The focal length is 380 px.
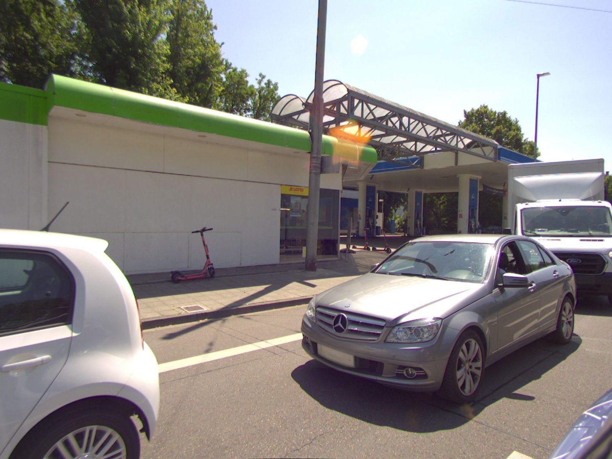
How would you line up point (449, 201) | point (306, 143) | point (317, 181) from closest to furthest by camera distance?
point (306, 143), point (317, 181), point (449, 201)

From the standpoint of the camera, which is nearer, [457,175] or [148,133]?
[148,133]

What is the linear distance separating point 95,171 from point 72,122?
1.08 meters

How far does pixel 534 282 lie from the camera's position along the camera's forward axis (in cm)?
443

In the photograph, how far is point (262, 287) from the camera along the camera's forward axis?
8578 mm

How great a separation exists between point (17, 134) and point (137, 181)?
2451 millimetres

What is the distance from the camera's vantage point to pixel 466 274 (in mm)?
4145

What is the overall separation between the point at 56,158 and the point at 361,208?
27105 mm

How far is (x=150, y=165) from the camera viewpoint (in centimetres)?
899

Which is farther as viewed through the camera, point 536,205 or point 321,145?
point 321,145

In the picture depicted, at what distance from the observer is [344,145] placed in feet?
38.8

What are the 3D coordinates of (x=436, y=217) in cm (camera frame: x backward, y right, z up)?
(-6073, 2056, 174)

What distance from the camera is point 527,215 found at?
9083 millimetres

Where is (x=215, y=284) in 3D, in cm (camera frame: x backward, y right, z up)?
(-852, -204, -119)

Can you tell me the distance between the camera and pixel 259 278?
9417mm

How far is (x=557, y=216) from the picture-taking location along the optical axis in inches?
378

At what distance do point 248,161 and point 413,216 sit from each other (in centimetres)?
2976

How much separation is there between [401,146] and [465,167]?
181 inches

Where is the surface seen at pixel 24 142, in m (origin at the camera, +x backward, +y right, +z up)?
(-7.15, -5.48, 1.62)

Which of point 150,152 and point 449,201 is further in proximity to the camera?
point 449,201

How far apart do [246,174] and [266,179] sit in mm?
710

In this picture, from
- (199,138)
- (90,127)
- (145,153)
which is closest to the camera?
(90,127)

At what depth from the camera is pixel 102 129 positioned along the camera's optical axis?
828cm
